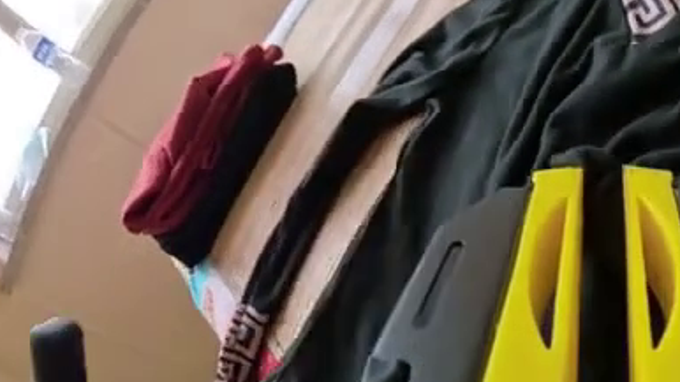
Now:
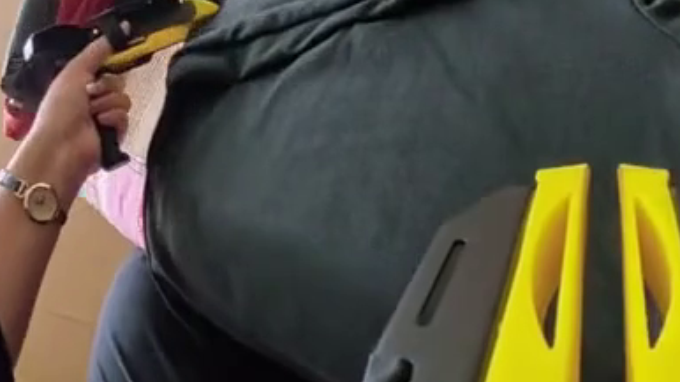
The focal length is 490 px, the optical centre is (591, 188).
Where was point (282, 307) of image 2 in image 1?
out of view
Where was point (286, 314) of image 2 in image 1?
out of view
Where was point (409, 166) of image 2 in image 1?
out of view
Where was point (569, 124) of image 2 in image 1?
out of view
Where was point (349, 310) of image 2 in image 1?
out of view
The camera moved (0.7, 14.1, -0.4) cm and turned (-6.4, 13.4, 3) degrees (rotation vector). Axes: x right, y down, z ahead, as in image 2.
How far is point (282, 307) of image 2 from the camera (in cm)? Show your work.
Match in image 1: out of view, so can't triangulate
Estimated depth ≈ 26.9 cm
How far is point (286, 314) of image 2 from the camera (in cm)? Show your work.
Match in image 1: out of view, so can't triangulate
Estimated depth ≈ 26.9 cm
